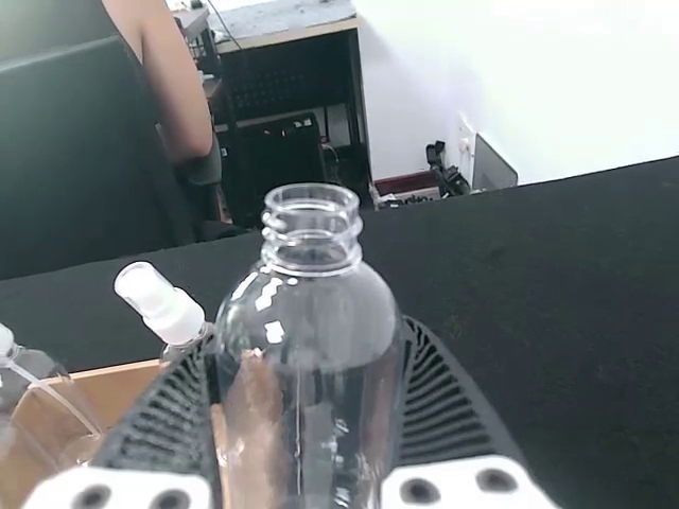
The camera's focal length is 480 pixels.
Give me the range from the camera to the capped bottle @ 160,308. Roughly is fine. Its depth is about 0.19 m.
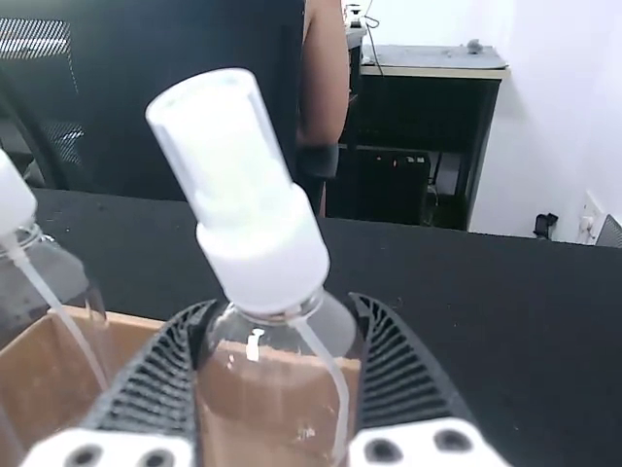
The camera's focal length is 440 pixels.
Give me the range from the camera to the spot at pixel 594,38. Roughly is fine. Its depth is about 1.10 m.
